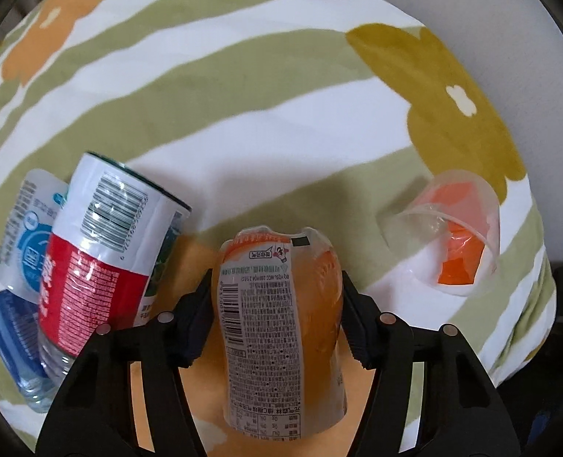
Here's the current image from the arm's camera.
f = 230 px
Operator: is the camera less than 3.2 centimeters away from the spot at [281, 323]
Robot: No.
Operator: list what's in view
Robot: An orange bottle between black gripper fingers, a red and white can, a blue and white can, a clear cup-like piece with orange on it, and a striped flowered cloth.
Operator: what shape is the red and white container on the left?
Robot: Cylindrical, like a can
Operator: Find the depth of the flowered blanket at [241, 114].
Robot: 12.9 centimeters.
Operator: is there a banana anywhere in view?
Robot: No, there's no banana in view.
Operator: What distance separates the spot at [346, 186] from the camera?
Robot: 13.2 centimeters.
